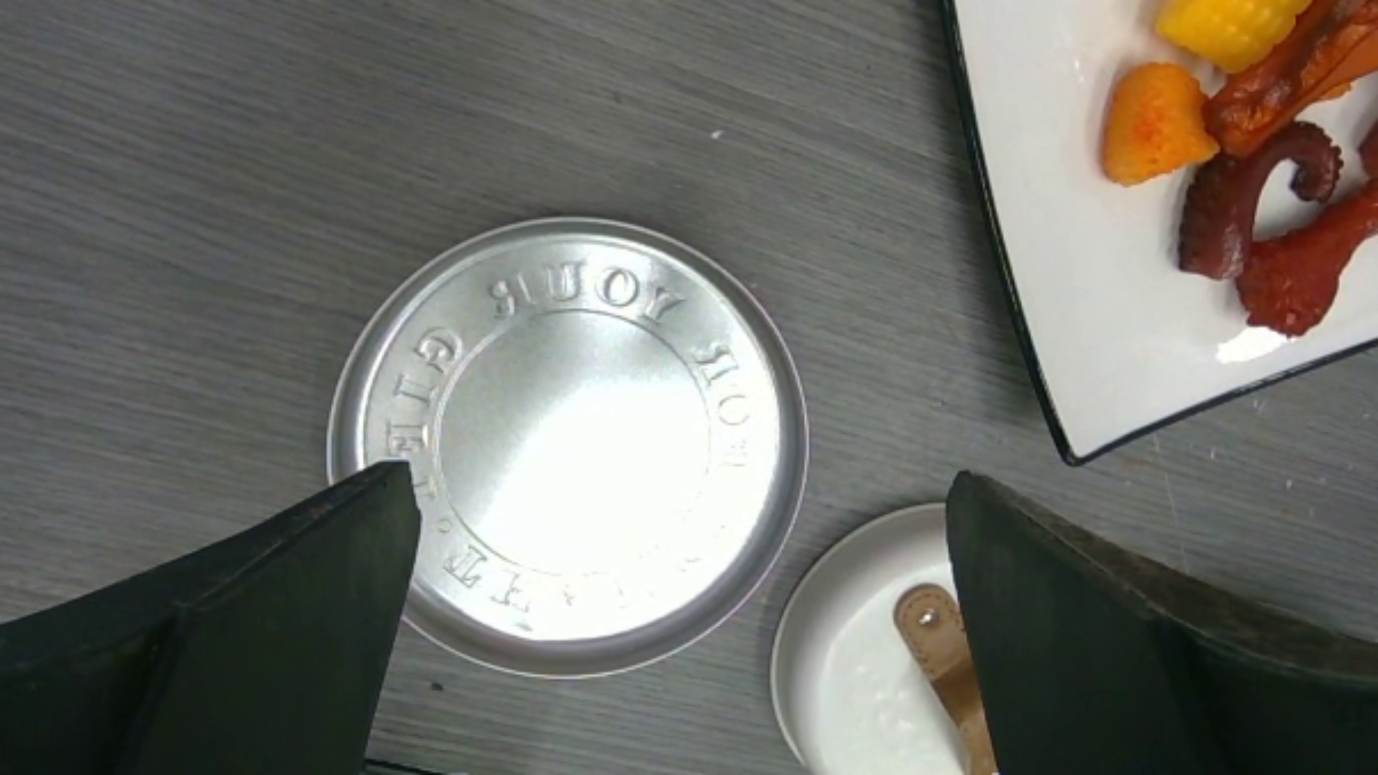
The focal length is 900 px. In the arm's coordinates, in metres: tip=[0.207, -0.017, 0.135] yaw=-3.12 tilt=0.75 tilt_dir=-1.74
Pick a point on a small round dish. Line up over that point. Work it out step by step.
Small round dish: at (588, 396)
Where the gripper would land: (610, 379)
Offset right in the picture: about -0.007 m
Offset up in the picture: about -0.006 m
Picture right, in the arm's axes = (cos(yaw), sin(yaw)) = (cos(-3.12), sin(-3.12)) = (-1.000, -0.022)
Picture up, in the arm's axes = (-sin(yaw), cos(yaw)) = (0.022, -1.000)
Move = offset right * picture right + offset up * picture up = -0.007 * (-1.000, -0.022) + (-0.006) * (0.022, -1.000) = (0.007, 0.006) m
Goal = tip + move = (0.207, -0.017) + (0.007, 0.006) = (0.214, -0.011) m
Distance to move = sqrt(0.007^2 + 0.006^2) = 0.009 m
Lined up before moving (within 0.02 m)? 0.009 < 0.02, so yes
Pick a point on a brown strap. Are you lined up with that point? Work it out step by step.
Brown strap: at (928, 618)
Where the gripper would land: (610, 379)
Offset right in the picture: about 0.094 m
Offset up in the picture: about -0.071 m
Picture right, in the arm's axes = (cos(yaw), sin(yaw)) = (cos(-3.12), sin(-3.12)) = (-1.000, -0.022)
Picture up, in the arm's axes = (-sin(yaw), cos(yaw)) = (0.022, -1.000)
Move = offset right * picture right + offset up * picture up = 0.094 * (-1.000, -0.022) + (-0.071) * (0.022, -1.000) = (-0.096, 0.069) m
Goal = tip + move = (0.207, -0.017) + (-0.096, 0.069) = (0.111, 0.052) m
Distance to move = sqrt((-0.096)^2 + 0.069^2) = 0.118 m
Lined up (within 0.02 m)? 0.118 >= 0.02, so no
